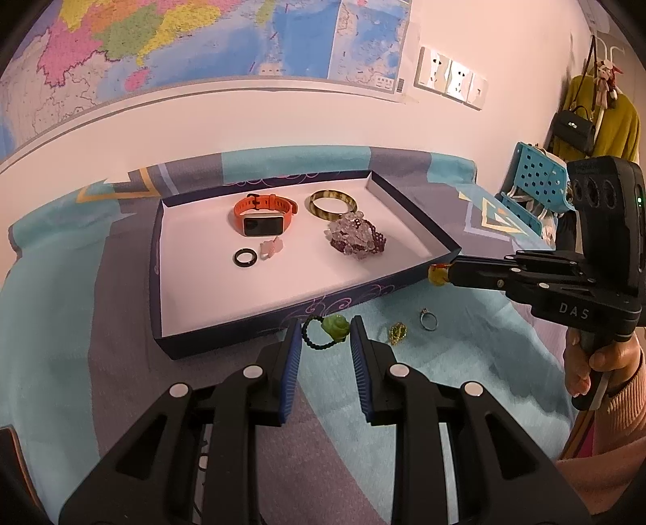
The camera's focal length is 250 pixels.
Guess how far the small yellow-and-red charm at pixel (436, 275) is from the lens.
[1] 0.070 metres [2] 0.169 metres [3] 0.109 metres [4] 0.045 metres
[2]
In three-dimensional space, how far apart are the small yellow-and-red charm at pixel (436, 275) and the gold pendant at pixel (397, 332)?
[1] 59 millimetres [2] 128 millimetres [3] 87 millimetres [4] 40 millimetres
[1]
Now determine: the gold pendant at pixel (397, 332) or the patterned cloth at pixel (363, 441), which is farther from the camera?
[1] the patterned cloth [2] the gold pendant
[2]
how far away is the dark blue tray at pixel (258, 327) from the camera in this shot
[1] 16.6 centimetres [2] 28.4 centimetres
[1]
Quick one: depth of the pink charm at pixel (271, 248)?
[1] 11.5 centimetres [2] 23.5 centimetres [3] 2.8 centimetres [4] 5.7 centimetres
[2]
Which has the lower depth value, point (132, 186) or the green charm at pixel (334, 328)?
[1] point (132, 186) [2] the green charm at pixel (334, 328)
[2]
